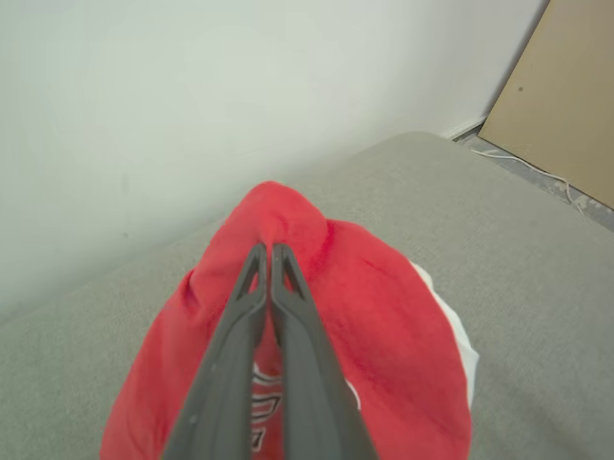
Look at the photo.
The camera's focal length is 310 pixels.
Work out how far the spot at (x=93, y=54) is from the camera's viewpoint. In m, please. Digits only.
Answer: 0.28
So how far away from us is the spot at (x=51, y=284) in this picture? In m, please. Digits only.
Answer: 0.39
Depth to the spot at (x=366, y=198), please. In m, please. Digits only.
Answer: 0.46
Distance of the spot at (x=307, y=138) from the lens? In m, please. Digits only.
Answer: 0.55
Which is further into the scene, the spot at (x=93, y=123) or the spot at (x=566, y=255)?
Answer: spot at (x=566, y=255)
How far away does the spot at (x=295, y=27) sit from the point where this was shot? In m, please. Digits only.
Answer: 0.40
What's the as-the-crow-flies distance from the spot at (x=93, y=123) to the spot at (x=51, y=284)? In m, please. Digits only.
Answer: 0.24
